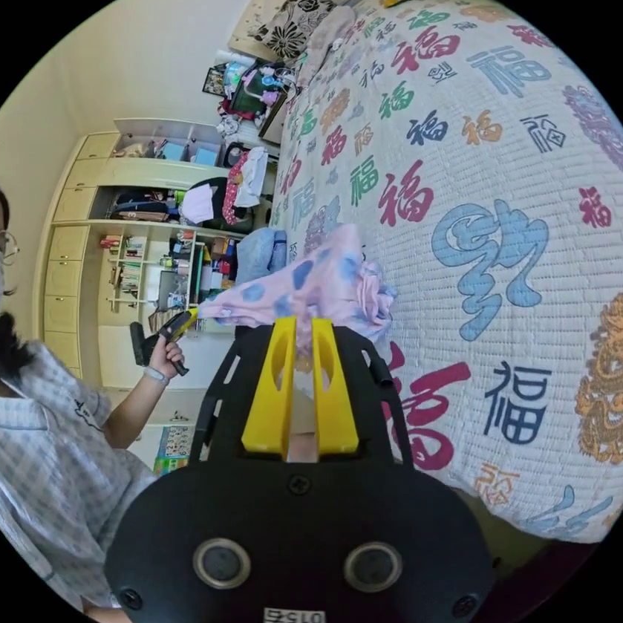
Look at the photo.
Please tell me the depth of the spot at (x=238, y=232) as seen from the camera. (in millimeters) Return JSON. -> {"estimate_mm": 2125}
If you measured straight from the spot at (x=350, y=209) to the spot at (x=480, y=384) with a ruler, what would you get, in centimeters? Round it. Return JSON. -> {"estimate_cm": 36}
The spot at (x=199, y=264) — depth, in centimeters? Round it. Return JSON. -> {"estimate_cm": 195}
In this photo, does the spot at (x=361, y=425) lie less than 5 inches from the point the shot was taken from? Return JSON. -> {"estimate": true}
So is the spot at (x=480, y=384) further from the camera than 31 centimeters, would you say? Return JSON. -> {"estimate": false}
